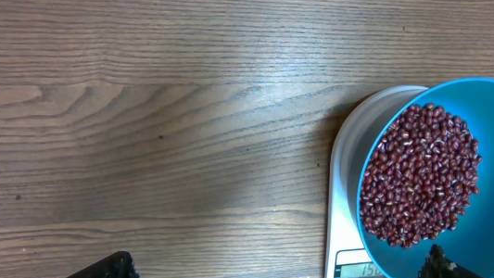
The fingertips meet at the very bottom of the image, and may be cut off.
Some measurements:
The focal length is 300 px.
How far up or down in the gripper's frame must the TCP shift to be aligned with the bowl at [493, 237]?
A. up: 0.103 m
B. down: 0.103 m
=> B.
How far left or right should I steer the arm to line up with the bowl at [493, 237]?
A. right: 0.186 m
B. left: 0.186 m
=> A.
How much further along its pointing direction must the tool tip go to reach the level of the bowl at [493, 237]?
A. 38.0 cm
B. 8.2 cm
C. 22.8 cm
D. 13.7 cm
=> D.
